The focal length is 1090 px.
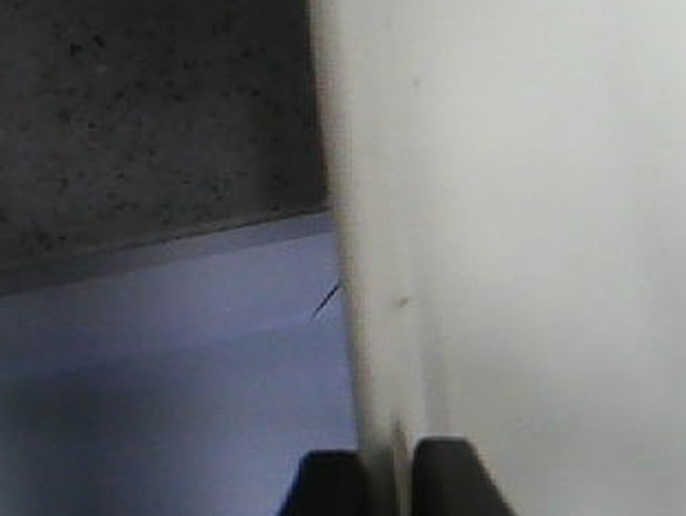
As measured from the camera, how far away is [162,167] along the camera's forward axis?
0.810 feet

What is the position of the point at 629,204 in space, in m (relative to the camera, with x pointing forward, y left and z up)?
(0.161, -0.042, 0.008)

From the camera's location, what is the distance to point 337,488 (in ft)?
0.339

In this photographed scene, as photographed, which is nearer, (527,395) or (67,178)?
(527,395)

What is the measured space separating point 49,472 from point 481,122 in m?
0.884

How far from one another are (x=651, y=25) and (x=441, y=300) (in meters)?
0.053

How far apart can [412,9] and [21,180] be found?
0.380ft

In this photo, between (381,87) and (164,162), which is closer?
(381,87)

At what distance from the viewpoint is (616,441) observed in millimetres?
156

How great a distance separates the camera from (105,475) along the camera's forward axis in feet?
3.171

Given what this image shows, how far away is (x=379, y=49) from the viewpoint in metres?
0.161

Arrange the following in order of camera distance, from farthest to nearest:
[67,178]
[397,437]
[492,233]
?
[67,178], [492,233], [397,437]

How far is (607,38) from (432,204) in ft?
0.122

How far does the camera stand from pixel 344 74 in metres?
0.162

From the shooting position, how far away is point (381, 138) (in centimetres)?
15.8

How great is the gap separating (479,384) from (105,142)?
0.125 m

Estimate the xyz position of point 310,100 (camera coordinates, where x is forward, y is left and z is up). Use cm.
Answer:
(25.1, 0.7, 3.6)

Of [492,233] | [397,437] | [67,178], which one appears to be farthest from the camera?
[67,178]

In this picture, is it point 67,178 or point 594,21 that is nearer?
point 594,21

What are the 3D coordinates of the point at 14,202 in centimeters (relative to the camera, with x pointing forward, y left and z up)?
(24.2, 7.2, 1.2)

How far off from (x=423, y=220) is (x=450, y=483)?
0.194 feet

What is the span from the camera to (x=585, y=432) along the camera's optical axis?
0.509 feet

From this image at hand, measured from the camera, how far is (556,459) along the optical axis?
154mm
